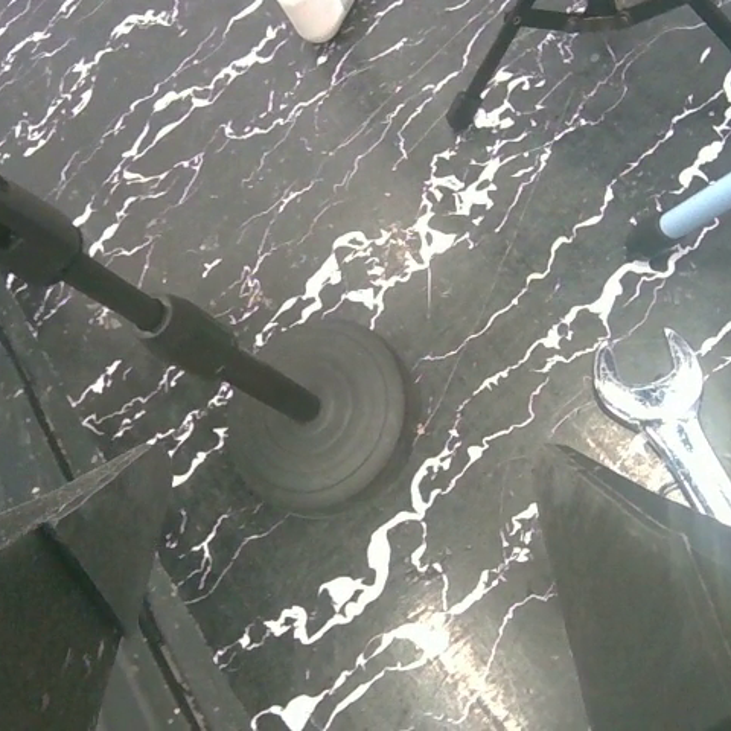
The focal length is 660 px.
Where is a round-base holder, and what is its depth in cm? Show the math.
Pixel: (316, 465)
Edge pixels: (322, 323), (322, 515)
Size in the image = 515 - 323 = 192 px
Actual size: about 10.5 cm
Distance = focal length * actual size / size in the image = 660 * 10.5 / 192 = 36.1 cm
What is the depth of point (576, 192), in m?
0.35
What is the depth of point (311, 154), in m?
0.43
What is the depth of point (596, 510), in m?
0.11
